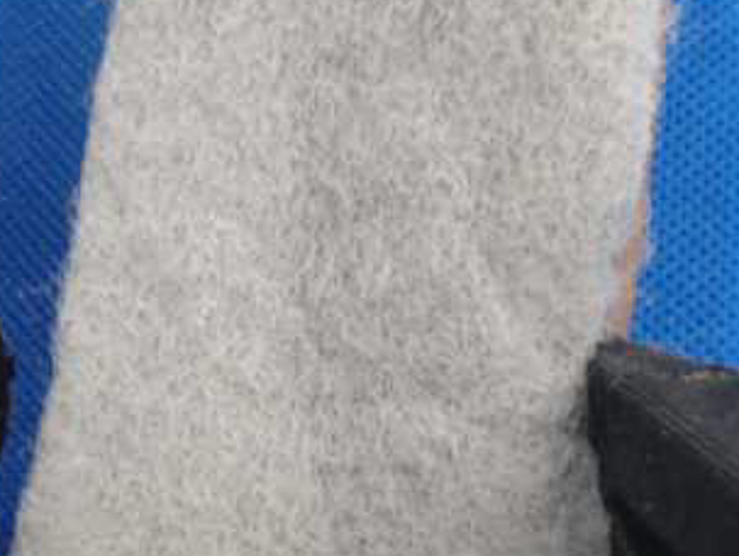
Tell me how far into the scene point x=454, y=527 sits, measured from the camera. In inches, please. 5.9 inches
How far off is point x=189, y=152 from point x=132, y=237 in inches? 0.4 inches
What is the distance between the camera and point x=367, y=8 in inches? 6.4 inches
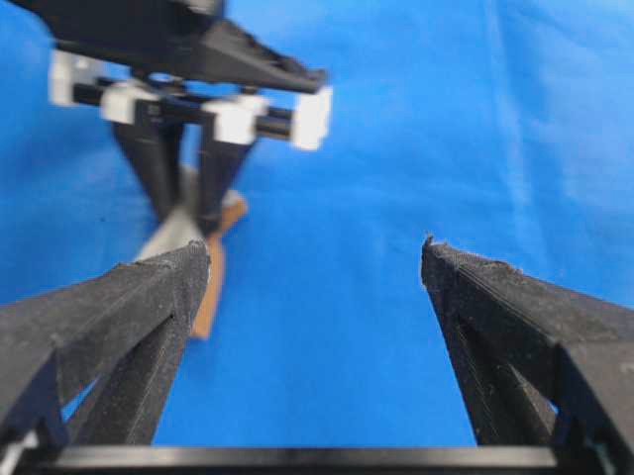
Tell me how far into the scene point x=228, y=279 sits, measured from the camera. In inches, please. 15.1 inches
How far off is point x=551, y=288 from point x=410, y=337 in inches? 9.5 inches
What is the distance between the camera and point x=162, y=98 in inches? 11.8 inches
